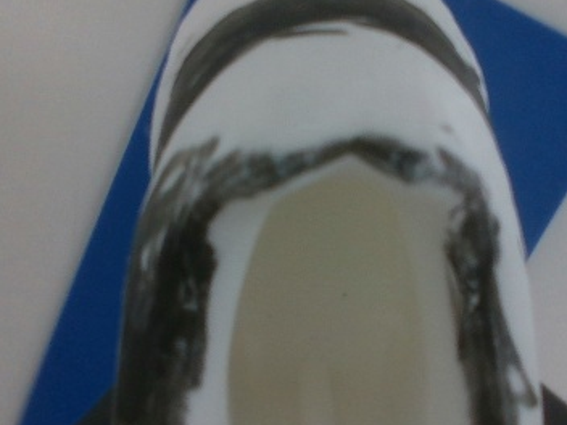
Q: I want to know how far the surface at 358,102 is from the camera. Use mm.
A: In camera coordinates, the surface at 358,102 has a depth of 77 mm.
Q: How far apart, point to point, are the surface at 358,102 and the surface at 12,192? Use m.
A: The distance of the surface at 358,102 from the surface at 12,192 is about 0.141 m.
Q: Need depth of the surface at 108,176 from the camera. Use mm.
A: From the lens, the surface at 108,176 is about 191 mm away.
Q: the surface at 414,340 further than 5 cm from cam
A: yes
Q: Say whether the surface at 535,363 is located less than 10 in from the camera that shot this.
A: yes
